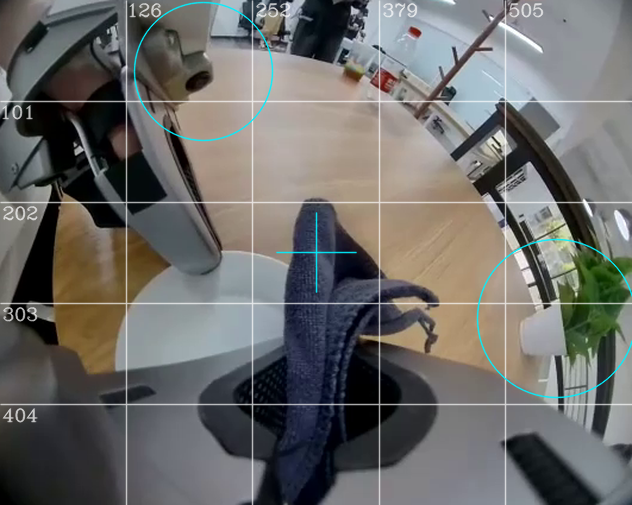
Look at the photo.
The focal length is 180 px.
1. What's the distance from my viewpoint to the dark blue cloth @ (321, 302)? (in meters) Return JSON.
{"estimate_m": 0.081}
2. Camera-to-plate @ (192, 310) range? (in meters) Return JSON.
{"estimate_m": 0.102}
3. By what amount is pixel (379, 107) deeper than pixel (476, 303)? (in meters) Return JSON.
{"estimate_m": 0.169}
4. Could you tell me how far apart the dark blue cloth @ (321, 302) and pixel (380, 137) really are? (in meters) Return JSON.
{"estimate_m": 0.333}
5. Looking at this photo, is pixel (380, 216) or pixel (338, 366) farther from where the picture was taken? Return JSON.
{"estimate": "pixel (380, 216)"}
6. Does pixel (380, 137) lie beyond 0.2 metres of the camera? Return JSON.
{"estimate": true}
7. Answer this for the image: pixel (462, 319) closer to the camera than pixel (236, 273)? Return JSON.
{"estimate": false}
